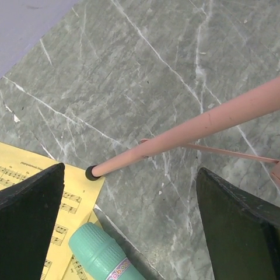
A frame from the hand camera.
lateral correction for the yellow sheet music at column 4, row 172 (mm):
left by 191
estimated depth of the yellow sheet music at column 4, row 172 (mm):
362
